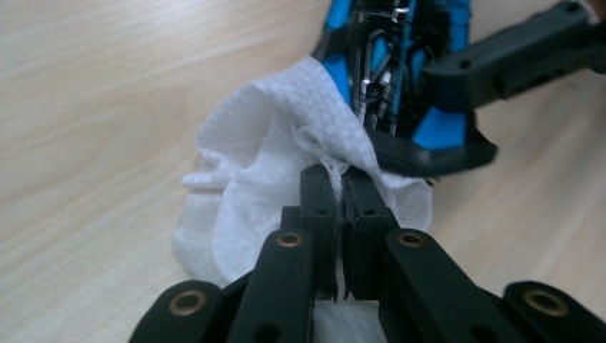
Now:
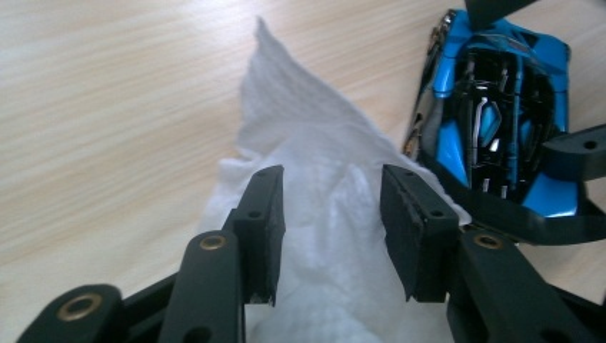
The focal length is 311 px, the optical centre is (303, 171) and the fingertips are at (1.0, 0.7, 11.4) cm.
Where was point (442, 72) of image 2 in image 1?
[338, 6]
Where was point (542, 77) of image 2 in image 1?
[438, 6]
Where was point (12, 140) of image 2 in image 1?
out of view
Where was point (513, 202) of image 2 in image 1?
[400, 137]
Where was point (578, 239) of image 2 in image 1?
[457, 168]
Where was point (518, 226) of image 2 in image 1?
[398, 160]
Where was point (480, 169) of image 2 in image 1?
[369, 105]
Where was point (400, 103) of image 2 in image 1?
[302, 47]
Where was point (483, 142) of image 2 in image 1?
[372, 76]
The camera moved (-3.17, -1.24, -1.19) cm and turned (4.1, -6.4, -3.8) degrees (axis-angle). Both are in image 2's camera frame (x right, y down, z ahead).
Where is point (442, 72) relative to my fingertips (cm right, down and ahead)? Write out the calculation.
Same point in image 1: (338, 6)
Lens distortion: small
Without the rotation = (338, 6) rotated by (-4.1, 6.4, 3.8) degrees = (382, 34)
Disparity in x = 382 - 442 = -60 px
Pixels from centre = 382 - 303 = 79 px
Depth = (focal length · move right - pixels from centre · move ahead) / disparity = (311 · (-3.17) - 79 · (-1.19)) / (-60) = (-985.87 - (-94.01)) / (-60) = -891.86 / (-60) = 14.9 cm
Right of the camera = (x - centre x) · depth / focal length = (442 - 303) · 14.9 / 311 = 6.7 cm
Down from the camera = (y - centre y) · depth / focal length = (72 - 171) · 14.9 / 311 = -4.7 cm
From the fingertips = (right, down, depth) - fingertips = (6.7, -4.7, 14.9) - (1.0, 0.7, 11.4) = (5.7, -5.4, 3.5) cm
Would the fingertips close on that exact spot? no
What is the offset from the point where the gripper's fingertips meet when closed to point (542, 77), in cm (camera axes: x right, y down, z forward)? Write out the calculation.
Same point in image 1: (438, 6)
Lens distortion: small
Without the rotation = (438, 6) rotated by (-4.1, 6.4, 3.8) degrees = (486, 35)
Disparity in x = 486 - 542 = -56 px
Pixels from centre = 486 - 303 = 183 px
Depth = (focal length · move right - pixels from centre · move ahead) / disparity = (311 · (-3.17) - 183 · (-1.19)) / (-56) = (-985.87 - (-217.77)) / (-56) = -768.1 / (-56) = 13.7 cm
Right of the camera = (x - centre x) · depth / focal length = (542 - 303) · 13.7 / 311 = 10.5 cm
Down from the camera = (y - centre y) · depth / focal length = (77 - 171) · 13.7 / 311 = -4.1 cm
From the fingertips = (right, down, depth) - fingertips = (10.5, -4.1, 13.7) - (1.0, 0.7, 11.4) = (9.5, -4.8, 2.3) cm
Would the fingertips close on that exact spot? no
